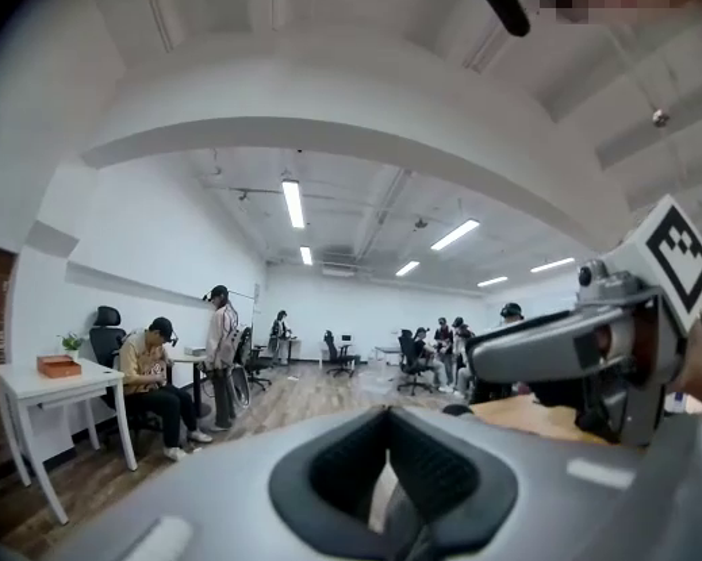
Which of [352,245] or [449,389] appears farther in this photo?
[352,245]

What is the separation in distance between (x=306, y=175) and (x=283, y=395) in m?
3.785

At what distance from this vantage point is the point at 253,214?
422.0 cm

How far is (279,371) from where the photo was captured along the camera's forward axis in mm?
4986

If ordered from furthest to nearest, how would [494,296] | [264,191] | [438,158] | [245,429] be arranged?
[494,296] → [264,191] → [245,429] → [438,158]

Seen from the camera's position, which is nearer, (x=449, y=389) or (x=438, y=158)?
(x=438, y=158)

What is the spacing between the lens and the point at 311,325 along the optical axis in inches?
244.87

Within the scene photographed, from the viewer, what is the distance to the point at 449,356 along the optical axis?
3825mm

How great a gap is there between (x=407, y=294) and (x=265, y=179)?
16.451 ft

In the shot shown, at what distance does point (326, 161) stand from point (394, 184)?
1144 millimetres

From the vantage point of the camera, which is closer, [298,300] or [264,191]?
[264,191]

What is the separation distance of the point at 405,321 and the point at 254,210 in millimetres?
5133

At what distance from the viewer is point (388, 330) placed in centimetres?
623.5

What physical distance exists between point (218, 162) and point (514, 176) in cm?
366.1

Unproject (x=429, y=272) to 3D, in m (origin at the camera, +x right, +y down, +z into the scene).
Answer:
(2.480, -0.293, 6.195)

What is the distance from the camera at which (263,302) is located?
6.309 m

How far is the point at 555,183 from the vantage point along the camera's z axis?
1.234 m

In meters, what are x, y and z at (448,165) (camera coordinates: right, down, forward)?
(0.596, -0.760, 1.149)

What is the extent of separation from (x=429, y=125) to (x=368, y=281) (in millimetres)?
5513

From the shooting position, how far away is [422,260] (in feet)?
20.307

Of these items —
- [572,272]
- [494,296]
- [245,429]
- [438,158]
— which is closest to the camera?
[438,158]

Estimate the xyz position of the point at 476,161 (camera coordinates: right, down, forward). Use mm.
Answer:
(771, -795, 1082)

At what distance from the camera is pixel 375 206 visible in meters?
3.877
